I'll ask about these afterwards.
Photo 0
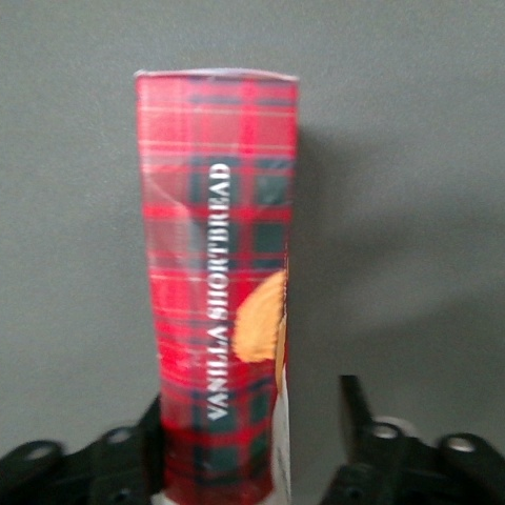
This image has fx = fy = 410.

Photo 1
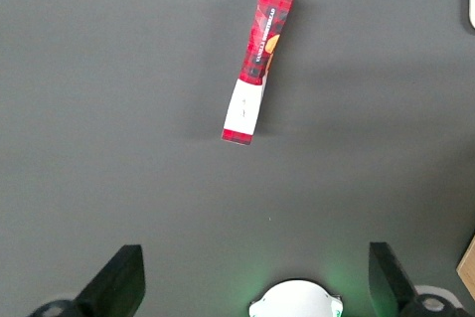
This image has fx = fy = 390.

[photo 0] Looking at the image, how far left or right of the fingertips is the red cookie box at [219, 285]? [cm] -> left 0.7 cm
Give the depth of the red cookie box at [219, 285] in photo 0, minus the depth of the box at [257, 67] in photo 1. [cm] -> -42.0 cm
